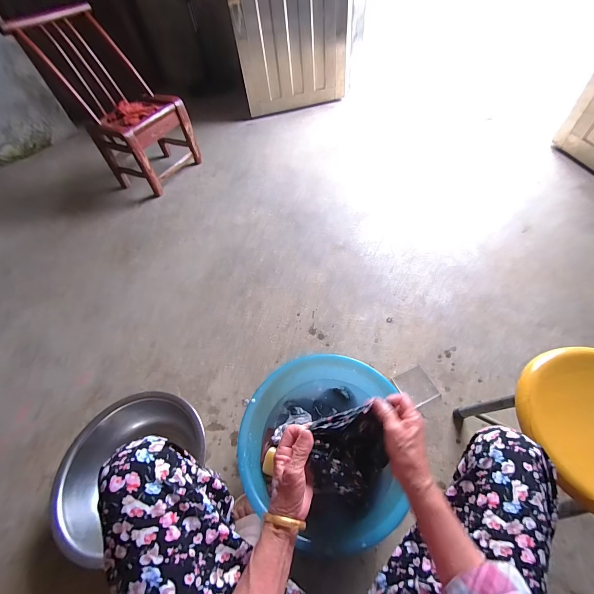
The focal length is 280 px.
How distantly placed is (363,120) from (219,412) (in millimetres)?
1864

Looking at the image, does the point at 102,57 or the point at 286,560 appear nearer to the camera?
the point at 286,560

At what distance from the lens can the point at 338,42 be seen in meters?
1.802

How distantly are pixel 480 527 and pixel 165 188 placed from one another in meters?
1.649

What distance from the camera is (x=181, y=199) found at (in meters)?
1.392

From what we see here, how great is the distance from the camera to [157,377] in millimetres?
879

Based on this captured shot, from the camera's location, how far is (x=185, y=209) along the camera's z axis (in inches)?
52.77

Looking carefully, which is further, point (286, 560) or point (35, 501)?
point (35, 501)

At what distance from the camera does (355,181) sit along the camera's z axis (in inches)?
56.95

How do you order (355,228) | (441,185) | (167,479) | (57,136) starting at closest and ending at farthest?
(167,479) < (355,228) < (441,185) < (57,136)

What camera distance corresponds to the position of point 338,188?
55.86 inches

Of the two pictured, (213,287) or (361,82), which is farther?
(361,82)

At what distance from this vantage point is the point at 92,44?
1.250 meters

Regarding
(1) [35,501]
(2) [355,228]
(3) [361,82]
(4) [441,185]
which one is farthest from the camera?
(3) [361,82]

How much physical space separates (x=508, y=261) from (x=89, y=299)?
5.285 feet

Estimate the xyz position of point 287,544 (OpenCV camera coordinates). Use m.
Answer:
(-0.011, 0.309, 0.339)

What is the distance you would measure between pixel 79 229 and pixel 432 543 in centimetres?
161.7

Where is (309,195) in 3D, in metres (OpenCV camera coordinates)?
(0.066, -0.489, 1.383)

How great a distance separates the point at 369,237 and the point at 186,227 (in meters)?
0.793

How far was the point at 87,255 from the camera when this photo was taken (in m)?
1.237

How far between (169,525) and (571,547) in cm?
82.2

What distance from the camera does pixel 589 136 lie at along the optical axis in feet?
4.366

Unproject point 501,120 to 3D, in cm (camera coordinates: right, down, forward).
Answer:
(124.1, -106.5, 169.3)
